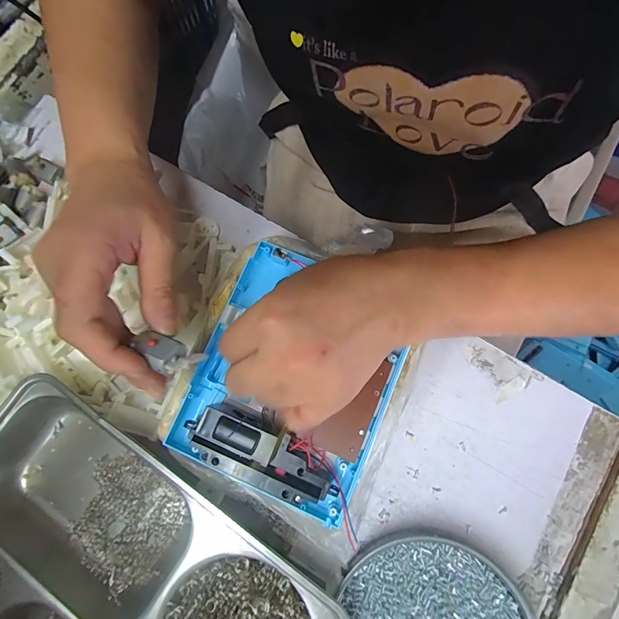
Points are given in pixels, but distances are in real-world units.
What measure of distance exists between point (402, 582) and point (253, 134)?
0.70 m

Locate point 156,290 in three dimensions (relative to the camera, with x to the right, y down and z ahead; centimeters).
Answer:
(-8.6, -1.1, 20.2)

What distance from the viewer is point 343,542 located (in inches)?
9.40

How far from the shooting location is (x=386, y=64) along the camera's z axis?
0.18 m

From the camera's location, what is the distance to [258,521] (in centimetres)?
27.5

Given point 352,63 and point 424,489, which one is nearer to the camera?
point 352,63

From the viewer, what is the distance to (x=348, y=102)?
218 millimetres

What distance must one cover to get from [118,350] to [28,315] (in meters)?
0.15

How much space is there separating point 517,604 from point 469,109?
311 millimetres

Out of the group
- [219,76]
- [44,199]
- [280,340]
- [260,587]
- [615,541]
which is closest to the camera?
[280,340]

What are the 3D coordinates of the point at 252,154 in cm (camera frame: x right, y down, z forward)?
(-10.9, -29.7, 68.6)

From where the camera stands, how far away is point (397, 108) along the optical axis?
208 millimetres

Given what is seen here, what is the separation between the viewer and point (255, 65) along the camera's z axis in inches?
25.03

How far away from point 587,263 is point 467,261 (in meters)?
0.07

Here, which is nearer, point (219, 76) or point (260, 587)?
point (260, 587)

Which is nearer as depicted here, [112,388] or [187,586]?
[187,586]

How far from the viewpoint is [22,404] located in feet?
0.86

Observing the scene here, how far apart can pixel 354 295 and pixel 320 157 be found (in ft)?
0.76

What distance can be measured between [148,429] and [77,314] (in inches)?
5.75

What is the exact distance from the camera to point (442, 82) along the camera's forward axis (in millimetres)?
180

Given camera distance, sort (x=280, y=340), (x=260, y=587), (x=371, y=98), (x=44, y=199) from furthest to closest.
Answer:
(x=44, y=199)
(x=260, y=587)
(x=371, y=98)
(x=280, y=340)

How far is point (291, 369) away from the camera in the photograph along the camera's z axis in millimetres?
187

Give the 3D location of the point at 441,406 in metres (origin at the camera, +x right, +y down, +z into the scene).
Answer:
(0.105, 0.077, 0.287)
